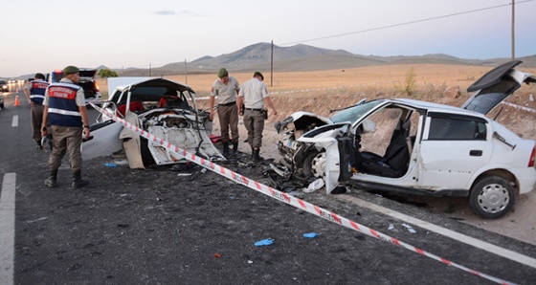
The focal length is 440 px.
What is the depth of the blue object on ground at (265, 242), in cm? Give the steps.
Endpoints: (254, 243), (274, 241)
Physical size ≈ 21.7 cm
Apparent size = √((274 − 254)² + (243 − 241)²) = 20 px
Distance from the camera = focal length × physical size ÷ apparent size = 440 × 21.7 ÷ 20 = 477.4 cm
